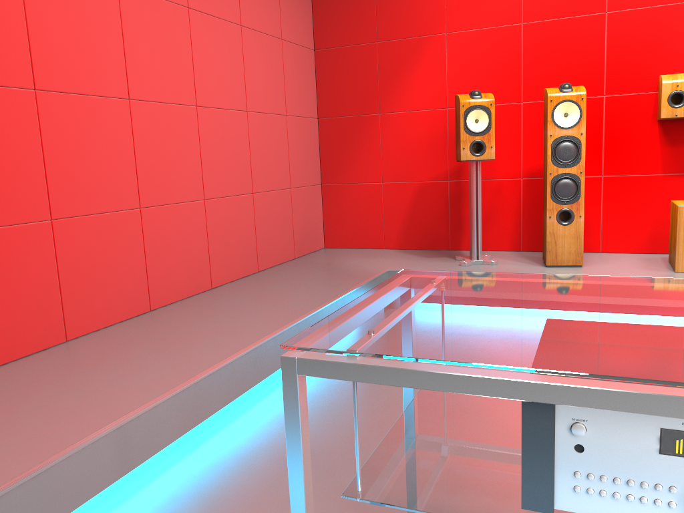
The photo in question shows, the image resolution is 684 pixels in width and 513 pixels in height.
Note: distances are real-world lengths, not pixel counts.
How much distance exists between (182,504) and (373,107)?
328 cm

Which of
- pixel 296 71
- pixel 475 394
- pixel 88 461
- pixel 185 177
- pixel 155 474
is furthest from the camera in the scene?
pixel 296 71

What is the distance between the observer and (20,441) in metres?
1.54

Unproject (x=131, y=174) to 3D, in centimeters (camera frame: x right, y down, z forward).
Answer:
(-97, -38, 274)

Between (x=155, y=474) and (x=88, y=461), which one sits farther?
(x=155, y=474)

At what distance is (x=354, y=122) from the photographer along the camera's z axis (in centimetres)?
441

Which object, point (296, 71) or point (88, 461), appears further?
point (296, 71)

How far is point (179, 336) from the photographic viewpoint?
7.97 feet

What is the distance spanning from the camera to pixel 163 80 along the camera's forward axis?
9.58 feet

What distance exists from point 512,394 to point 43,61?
90.3 inches

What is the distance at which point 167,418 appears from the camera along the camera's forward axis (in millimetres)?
1797

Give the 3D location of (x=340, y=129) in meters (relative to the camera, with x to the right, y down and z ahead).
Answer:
(-0.01, -0.96, 4.46)

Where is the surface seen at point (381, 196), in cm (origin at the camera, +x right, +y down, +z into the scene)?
(29, -45, 442)

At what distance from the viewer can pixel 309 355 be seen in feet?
2.62

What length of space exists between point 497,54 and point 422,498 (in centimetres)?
367

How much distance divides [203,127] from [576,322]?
8.98 feet

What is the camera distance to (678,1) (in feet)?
11.4

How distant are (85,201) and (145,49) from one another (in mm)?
826

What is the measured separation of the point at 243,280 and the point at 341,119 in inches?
63.0

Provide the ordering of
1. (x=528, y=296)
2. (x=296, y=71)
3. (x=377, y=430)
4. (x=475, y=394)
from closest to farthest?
1. (x=475, y=394)
2. (x=528, y=296)
3. (x=377, y=430)
4. (x=296, y=71)

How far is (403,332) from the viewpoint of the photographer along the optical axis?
0.83m

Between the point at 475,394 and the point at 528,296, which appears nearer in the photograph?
the point at 475,394

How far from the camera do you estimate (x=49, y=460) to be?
142cm
